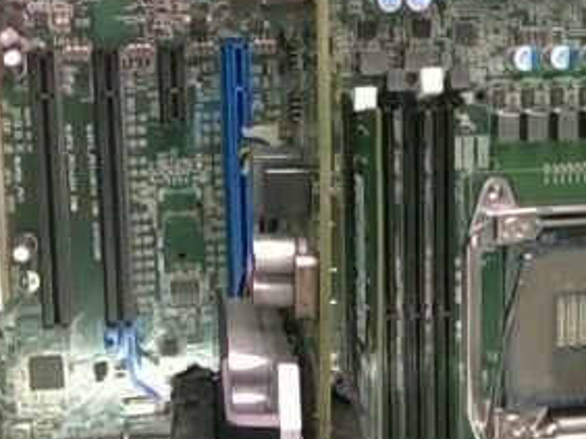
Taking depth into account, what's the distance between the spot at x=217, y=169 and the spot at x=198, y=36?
about 4.4 cm

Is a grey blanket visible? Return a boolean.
false

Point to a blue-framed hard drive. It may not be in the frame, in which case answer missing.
missing

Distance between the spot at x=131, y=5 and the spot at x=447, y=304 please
about 14.6 cm

